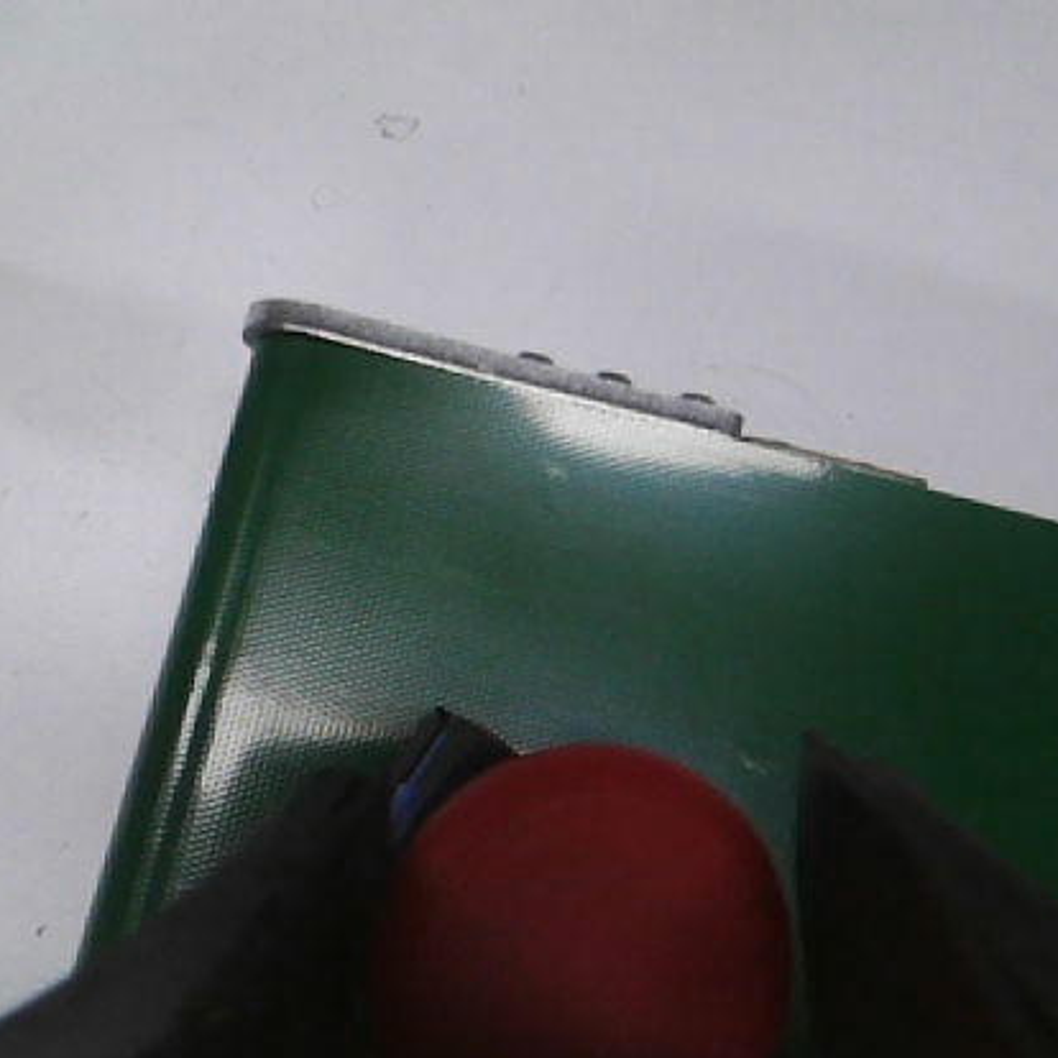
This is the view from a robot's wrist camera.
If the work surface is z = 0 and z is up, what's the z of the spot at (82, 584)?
Its height is 0 mm.

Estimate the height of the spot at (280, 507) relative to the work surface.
Its height is 68 mm.

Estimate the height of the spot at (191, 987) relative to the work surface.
It's 173 mm up.

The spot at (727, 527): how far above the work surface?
It's 69 mm up.

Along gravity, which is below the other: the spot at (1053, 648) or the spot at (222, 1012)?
The spot at (1053, 648) is lower.

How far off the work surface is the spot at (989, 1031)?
Its height is 179 mm.

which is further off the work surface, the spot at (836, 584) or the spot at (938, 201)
It's the spot at (836, 584).

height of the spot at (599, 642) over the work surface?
Its height is 69 mm.

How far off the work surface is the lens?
It's 260 mm up.

